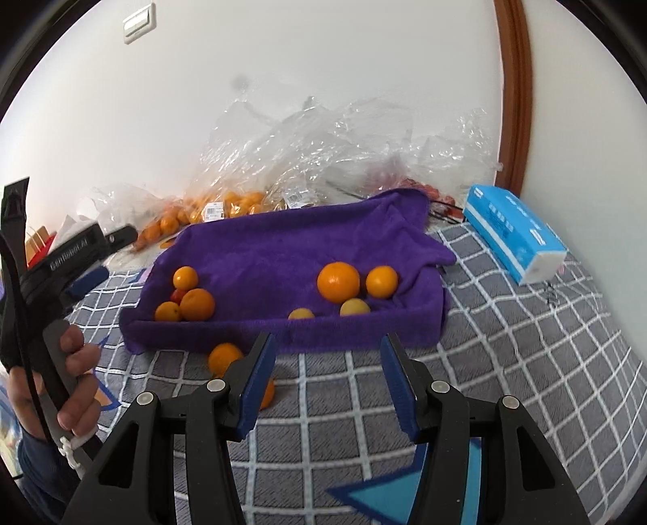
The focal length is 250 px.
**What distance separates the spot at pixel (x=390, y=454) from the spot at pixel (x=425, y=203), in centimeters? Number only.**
33.2

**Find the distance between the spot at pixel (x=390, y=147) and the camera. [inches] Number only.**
12.0

